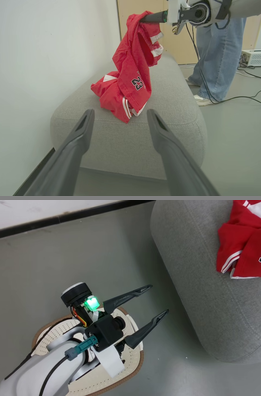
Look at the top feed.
the white box seen at <259, 57> ↔ the seat seen at <181, 132> distance: 216 cm
closer to camera (the white box seen at <259, 57> vs the surface at <97, 33>): the surface at <97, 33>
closer: the surface at <98, 68> or the seat seen at <181, 132>: the seat seen at <181, 132>
measured depth of the surface at <185, 141>: 39 cm
